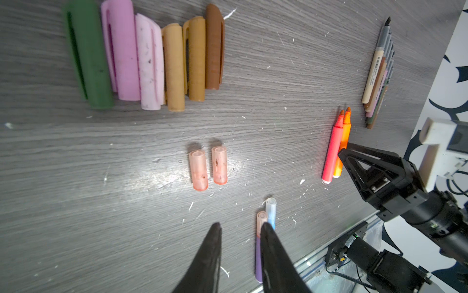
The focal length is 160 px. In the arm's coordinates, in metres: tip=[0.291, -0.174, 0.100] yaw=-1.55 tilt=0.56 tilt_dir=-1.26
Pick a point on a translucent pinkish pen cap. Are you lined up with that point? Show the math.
Translucent pinkish pen cap: at (197, 159)
Going straight down, the gripper lands at: (197, 176)
Error right in the picture: about 0.000 m
Error up in the picture: about 0.016 m
Picture right, in the arm's axes = (cos(yaw), sin(yaw)) = (cos(-1.55), sin(-1.55)) = (0.021, -1.000)
Picture up, in the arm's axes = (-sin(yaw), cos(yaw)) = (1.000, 0.021)
Move = error right * picture right + error up * picture up = 0.000 * (0.021, -1.000) + 0.016 * (1.000, 0.021) = (0.016, 0.000) m
New position = tip + move = (0.291, -0.174) + (0.016, 0.000) = (0.307, -0.174) m
Distance to move = sqrt(0.016^2 + 0.000^2) = 0.016 m
Lined up (within 0.02 m)? 0.016 < 0.02, so yes
